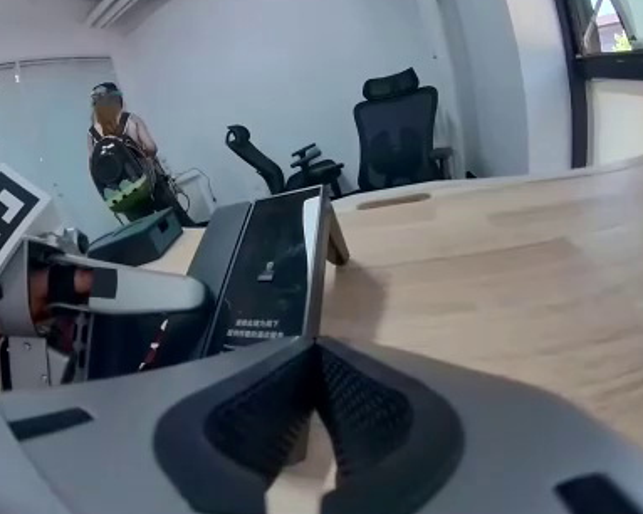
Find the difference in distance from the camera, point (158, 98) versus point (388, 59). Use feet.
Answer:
1.6
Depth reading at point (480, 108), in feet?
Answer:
4.2
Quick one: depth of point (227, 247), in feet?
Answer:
0.7
